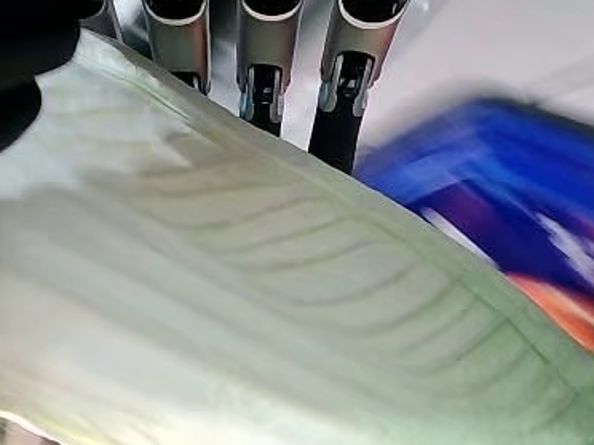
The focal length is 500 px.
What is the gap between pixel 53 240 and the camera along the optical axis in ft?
0.289

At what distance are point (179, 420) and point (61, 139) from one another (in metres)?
0.063

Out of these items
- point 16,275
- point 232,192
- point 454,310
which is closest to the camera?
point 16,275

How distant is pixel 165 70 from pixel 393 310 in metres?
0.077

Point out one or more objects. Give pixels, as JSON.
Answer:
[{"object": "leafy cabbage", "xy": [300, 378]}]

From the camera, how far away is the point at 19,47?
5.4 cm

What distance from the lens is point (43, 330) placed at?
0.284 feet

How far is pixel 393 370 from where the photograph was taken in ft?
0.374

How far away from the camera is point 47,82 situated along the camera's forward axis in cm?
11.7

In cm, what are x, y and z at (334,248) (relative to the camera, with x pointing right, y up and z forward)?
(0.8, -0.6, 11.2)

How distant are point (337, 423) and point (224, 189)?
0.180ft

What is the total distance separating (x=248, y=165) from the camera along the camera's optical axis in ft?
0.353

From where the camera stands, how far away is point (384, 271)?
0.117 meters

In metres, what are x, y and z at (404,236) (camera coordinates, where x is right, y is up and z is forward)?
(0.025, -0.004, 0.126)

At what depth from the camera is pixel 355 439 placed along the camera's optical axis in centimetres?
10.9

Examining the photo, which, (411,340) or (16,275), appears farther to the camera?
(411,340)

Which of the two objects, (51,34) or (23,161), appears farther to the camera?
(23,161)
